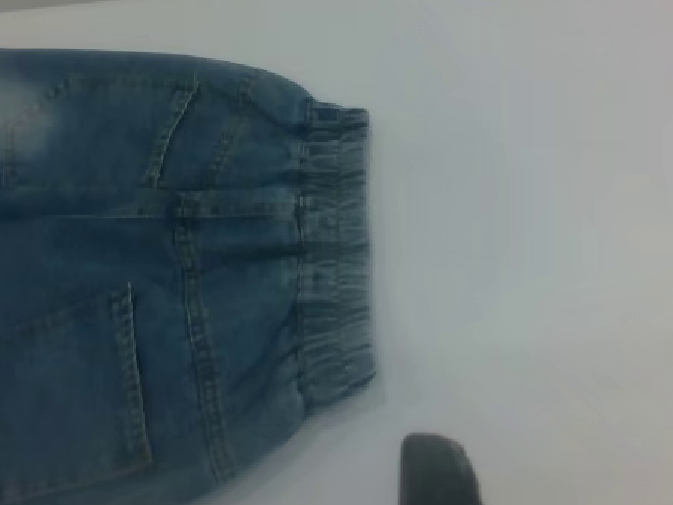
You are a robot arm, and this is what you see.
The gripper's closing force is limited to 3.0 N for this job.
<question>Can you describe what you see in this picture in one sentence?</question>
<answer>A pair of blue denim jeans with a gathered elastic waistband lies on a plain white surface, with a dark gripper tip showing at the bottom edge.</answer>
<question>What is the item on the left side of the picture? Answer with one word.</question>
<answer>Jeans</answer>
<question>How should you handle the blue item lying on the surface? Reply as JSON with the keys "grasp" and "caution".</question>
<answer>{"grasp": "pinch a fold of the fabric at an edge and lift slowly", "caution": "it is soft and will sag and change shape, so avoid dragging or bunching it"}</answer>
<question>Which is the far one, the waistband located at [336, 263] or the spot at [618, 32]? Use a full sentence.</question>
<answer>When the waistband located at [336, 263] and the spot at [618, 32] are compared by camera distance, the farther is the spot at [618, 32].</answer>
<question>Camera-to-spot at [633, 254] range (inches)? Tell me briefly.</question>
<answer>The camera depth at the spot at [633, 254] is 20.5 in.</answer>
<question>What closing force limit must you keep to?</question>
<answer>The closing force limit is 3.0 N.</answer>
